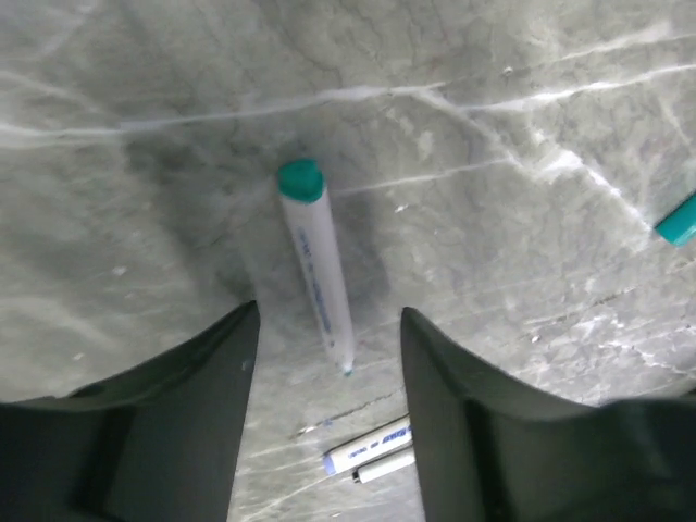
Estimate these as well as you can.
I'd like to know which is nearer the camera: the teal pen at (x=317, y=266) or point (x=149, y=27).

point (x=149, y=27)

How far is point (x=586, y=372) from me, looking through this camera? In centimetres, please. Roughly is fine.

30 cm

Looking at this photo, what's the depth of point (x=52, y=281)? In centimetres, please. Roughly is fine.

12 cm

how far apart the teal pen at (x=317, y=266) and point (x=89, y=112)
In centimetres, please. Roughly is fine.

8 cm

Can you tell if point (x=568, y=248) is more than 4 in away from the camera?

yes

